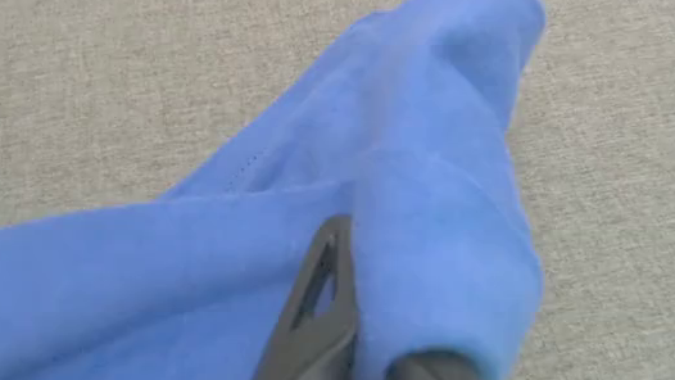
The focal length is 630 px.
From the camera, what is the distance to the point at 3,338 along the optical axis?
13.1cm

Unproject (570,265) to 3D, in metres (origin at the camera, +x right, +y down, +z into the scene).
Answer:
(0.064, 0.020, 0.173)

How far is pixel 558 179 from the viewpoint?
185mm

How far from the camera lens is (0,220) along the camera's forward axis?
0.613 ft

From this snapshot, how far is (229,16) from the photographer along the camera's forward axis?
0.218m

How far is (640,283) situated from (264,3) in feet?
0.485

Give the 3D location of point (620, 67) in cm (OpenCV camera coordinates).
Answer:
(9.1, -3.9, 20.2)

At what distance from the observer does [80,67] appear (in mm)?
212

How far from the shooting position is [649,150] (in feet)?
0.617

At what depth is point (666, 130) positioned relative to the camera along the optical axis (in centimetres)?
19.1

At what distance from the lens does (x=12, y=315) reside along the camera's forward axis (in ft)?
0.430

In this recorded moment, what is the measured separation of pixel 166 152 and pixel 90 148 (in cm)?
2.4

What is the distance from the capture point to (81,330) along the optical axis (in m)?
0.134

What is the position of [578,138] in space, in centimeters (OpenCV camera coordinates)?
(7.3, -1.6, 19.0)
